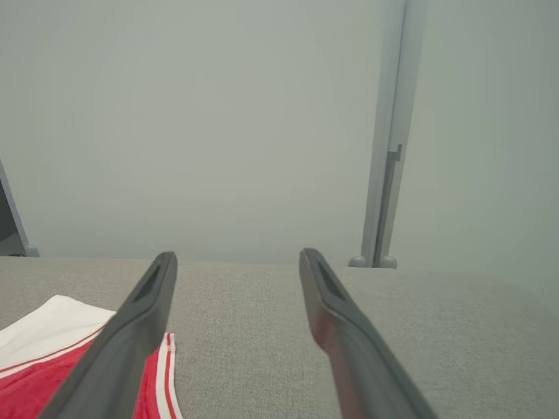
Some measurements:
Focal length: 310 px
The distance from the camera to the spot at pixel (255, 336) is 308mm.
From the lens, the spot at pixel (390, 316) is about 358mm away.
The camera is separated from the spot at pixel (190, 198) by 760mm.
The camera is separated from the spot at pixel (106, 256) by 829mm.
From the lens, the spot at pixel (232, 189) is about 747mm away.
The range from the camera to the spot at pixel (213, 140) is 711mm.
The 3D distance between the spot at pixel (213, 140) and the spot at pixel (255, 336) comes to 514mm.
